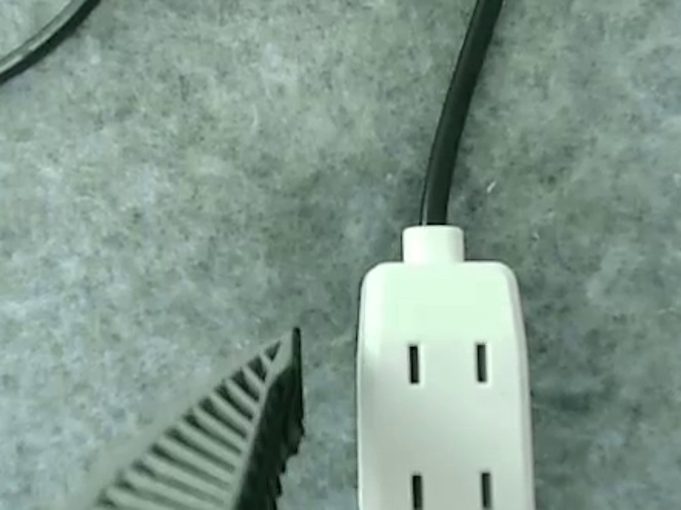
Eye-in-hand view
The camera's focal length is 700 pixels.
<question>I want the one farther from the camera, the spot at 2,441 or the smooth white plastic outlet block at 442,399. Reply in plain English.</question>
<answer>The spot at 2,441, by depth.</answer>
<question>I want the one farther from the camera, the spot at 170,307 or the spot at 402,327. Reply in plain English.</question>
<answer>The spot at 170,307, by depth.</answer>
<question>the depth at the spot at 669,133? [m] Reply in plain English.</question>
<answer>Estimated at 0.128 metres.</answer>
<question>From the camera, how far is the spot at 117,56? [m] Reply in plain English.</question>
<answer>The camera is 0.126 metres from the spot at 117,56.</answer>
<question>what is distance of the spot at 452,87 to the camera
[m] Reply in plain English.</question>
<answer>I'd say 0.123 metres.</answer>
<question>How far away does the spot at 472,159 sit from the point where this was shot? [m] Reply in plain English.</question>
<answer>Roughly 0.130 metres.</answer>
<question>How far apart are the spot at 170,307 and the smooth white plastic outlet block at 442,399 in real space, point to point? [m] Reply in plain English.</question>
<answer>My estimate is 0.056 metres.</answer>
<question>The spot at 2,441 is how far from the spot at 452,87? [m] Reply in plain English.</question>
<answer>My estimate is 0.110 metres.</answer>
